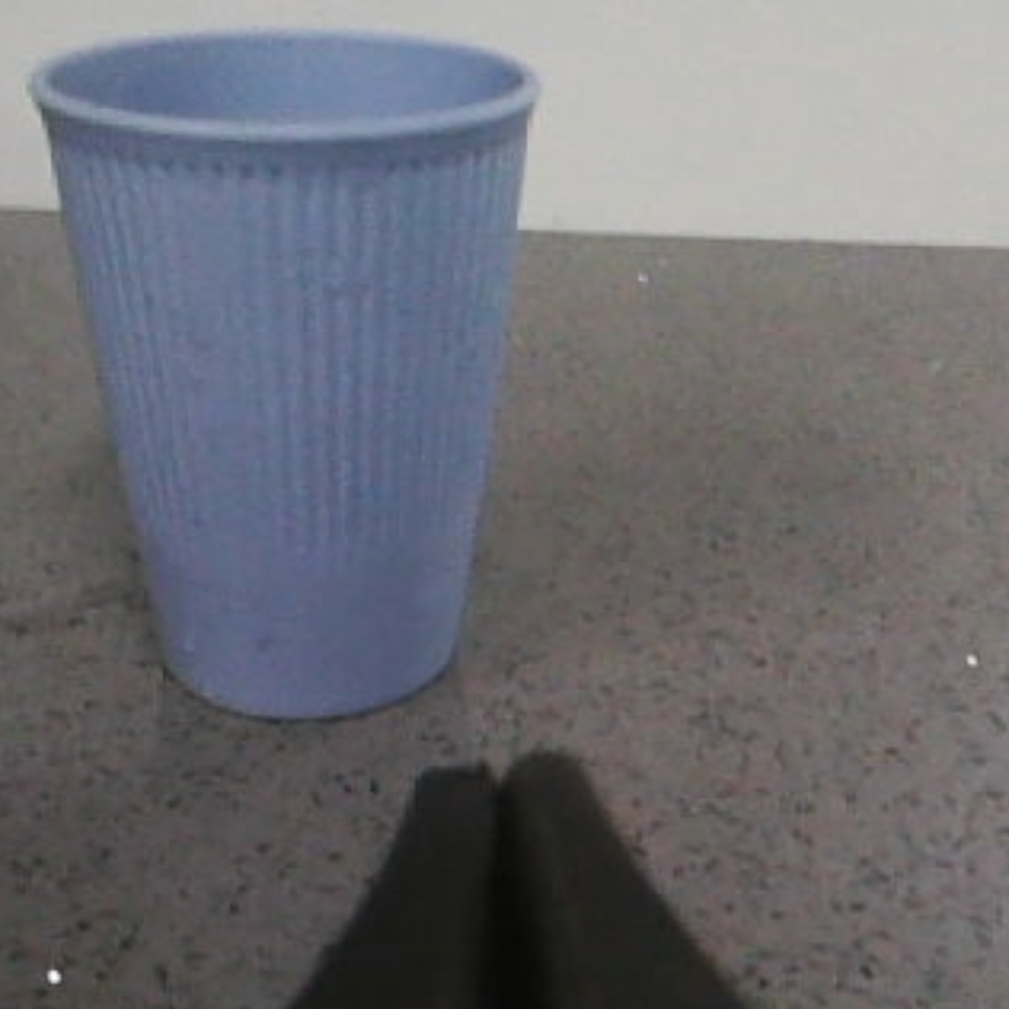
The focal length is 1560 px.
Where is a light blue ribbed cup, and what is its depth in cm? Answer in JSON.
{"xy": [285, 199], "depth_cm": 22.6}
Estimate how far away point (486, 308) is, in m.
0.26
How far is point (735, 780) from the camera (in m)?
0.27
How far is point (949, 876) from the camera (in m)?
0.24
